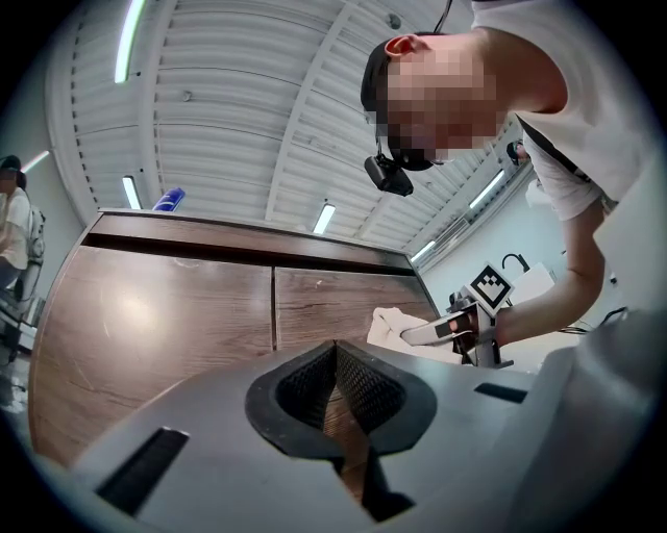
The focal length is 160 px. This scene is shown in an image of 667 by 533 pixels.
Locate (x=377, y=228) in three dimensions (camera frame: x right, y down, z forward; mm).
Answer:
(1005, -843, 3484)

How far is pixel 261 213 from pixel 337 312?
2782 mm

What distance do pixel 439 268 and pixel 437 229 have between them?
144.0 cm

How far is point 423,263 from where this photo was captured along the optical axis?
490.1cm

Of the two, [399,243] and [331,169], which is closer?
[331,169]

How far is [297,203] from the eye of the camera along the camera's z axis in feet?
8.322

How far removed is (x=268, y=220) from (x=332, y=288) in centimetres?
260.3

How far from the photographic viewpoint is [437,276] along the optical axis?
4.648 m

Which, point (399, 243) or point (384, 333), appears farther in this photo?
point (399, 243)

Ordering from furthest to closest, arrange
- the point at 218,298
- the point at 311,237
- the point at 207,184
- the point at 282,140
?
the point at 207,184 > the point at 282,140 > the point at 311,237 > the point at 218,298

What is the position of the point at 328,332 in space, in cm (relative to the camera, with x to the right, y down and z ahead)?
(-0.8, 9.8, 21.6)

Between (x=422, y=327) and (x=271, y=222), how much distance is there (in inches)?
114.47

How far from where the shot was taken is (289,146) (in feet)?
5.436

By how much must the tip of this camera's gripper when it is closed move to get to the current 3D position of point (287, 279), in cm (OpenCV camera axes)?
(-8.2, -3.1, 12.9)

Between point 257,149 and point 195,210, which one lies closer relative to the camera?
point 257,149

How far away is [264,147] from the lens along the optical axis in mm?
1683

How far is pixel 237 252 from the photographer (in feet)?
0.748

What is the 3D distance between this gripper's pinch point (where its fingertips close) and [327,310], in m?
0.129

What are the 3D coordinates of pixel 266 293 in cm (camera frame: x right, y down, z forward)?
(-9.5, 4.0, 20.9)

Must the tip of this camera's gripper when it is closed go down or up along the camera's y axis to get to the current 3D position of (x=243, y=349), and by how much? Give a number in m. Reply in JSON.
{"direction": "down", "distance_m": 0.045}

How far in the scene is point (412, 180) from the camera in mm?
2569

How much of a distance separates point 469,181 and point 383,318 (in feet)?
14.208

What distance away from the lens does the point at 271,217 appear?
2456mm

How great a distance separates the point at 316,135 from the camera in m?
1.721

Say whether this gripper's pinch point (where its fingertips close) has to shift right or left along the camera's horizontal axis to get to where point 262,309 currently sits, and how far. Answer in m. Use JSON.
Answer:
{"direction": "left", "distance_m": 0.103}

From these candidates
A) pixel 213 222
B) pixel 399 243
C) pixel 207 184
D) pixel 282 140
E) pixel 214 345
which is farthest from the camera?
pixel 399 243

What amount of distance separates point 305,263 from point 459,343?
0.294 m
